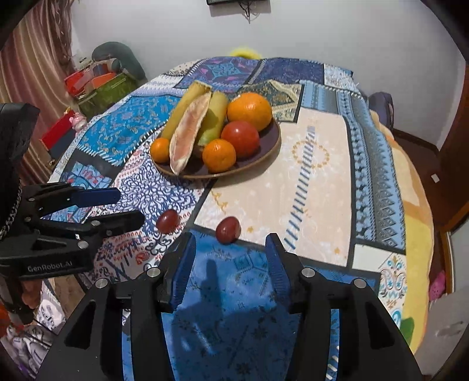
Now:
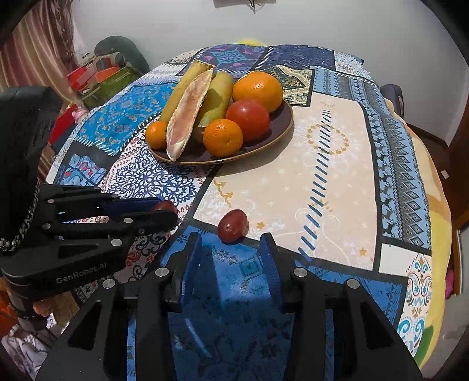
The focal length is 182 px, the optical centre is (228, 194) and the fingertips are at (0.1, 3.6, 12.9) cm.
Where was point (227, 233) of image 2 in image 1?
[223, 236]
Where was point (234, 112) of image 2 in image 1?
[228, 132]
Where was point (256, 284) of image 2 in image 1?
[248, 277]
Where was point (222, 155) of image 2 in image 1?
[218, 170]
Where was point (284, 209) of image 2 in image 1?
[270, 216]
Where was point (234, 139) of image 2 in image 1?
[229, 157]
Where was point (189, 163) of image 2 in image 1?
[190, 177]
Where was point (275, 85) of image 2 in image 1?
[265, 105]
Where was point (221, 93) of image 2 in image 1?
[217, 114]
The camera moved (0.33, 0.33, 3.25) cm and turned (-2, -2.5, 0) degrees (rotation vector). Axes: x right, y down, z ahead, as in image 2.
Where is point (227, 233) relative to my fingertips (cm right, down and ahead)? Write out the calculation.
Match in image 1: (223, 236)
Lens distortion: small
Without the rotation = (223, 236) rotated by (2, 2.5, 0) degrees = (231, 229)
Parallax in x = 231 − 227 = 4 px, too small to triangulate
Depth by eye ≈ 13.2 cm
Right of the camera = (x − centre x) × depth / focal length = (227 − 228) × 13.2 / 182 = -0.1 cm
Down from the camera = (y − centre y) × depth / focal length = (233 − 194) × 13.2 / 182 = 2.8 cm
From the fingertips = (right, down, depth) − fingertips = (-0.1, 2.8, 13.2) − (0.1, 3.6, 12.9) = (-0.2, -0.8, 0.3) cm
Between the fingers? yes
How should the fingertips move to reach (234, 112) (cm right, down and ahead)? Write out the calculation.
Match in image 1: (228, 132)
Lens distortion: too large to triangulate
Depth by eye ≈ 17.2 cm
Right of the camera ≈ 0.5 cm
Down from the camera ≈ -8.4 cm
From the fingertips = (right, down, depth) − fingertips = (0.5, -8.4, 17.2) − (0.1, 3.6, 12.9) = (0.4, -12.0, 4.3) cm
Between the fingers? no
